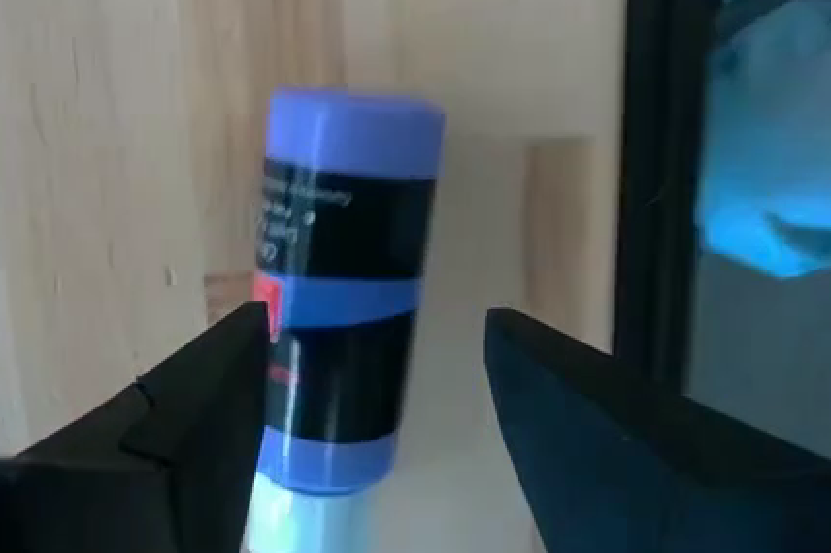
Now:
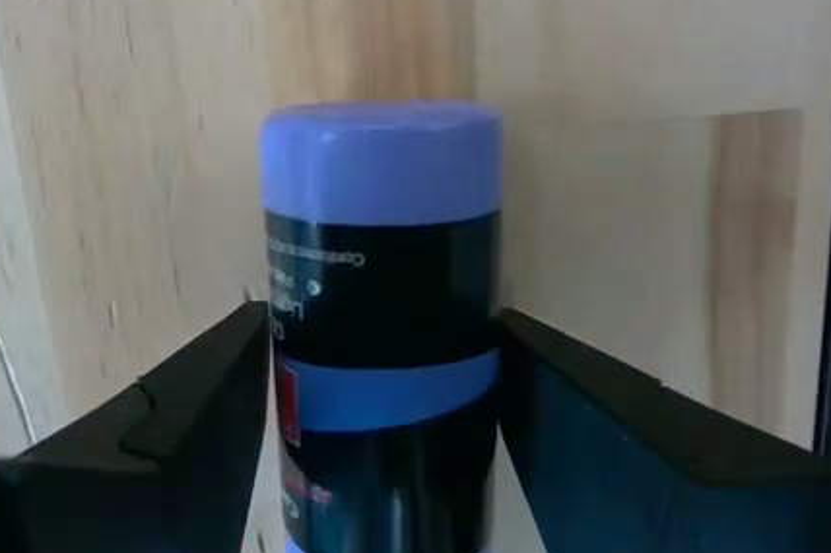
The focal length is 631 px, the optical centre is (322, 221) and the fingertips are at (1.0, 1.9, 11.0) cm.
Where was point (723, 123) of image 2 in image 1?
[533, 149]
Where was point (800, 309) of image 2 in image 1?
[592, 290]
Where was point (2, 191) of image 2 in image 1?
out of view
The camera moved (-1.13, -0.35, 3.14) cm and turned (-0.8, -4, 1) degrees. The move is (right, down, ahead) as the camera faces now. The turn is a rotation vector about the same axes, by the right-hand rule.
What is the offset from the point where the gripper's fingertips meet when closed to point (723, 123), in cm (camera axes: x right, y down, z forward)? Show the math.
In image 1: (533, 149)
Lens distortion: small
Without the rotation = (533, 149) rotated by (0.8, 4, -1) degrees = (582, 134)
Disparity in x = 582 - 723 = -141 px
Pixels from centre = 582 - 322 = 260 px
Depth = (focal length * move right - pixels from centre * move ahead) / disparity = (631 * (-1.13) - 260 * 3.14) / (-141) = (-713.03 - 816.4) / (-141) = -1529.43 / (-141) = 10.8 cm
Right of the camera = (x - centre x) * depth / focal length = (723 - 322) * 10.8 / 631 = 6.9 cm
Down from the camera = (y - centre y) * depth / focal length = (123 - 221) * 10.8 / 631 = -1.7 cm
From the fingertips = (right, down, depth) - fingertips = (6.9, -1.7, 10.8) - (1.0, 1.9, 11.0) = (5.9, -3.6, -0.2) cm
Would closing now pinch that exact spot? no
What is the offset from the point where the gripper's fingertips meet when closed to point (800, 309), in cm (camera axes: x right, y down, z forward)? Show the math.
In image 1: (592, 290)
Lens distortion: small
Without the rotation = (592, 290) rotated by (0.8, 4, -1) degrees = (647, 278)
Disparity in x = 647 - 800 = -153 px
Pixels from centre = 647 - 322 = 325 px
Depth = (focal length * move right - pixels from centre * move ahead) / disparity = (631 * (-1.13) - 325 * 3.14) / (-153) = (-713.03 - 1020.5) / (-153) = -1733.53 / (-153) = 11.3 cm
Right of the camera = (x - centre x) * depth / focal length = (800 - 322) * 11.3 / 631 = 8.6 cm
Down from the camera = (y - centre y) * depth / focal length = (309 - 221) * 11.3 / 631 = 1.6 cm
From the fingertips = (right, down, depth) - fingertips = (8.6, 1.6, 11.3) - (1.0, 1.9, 11.0) = (7.6, -0.3, 0.3) cm
Would closing now pinch that exact spot? no
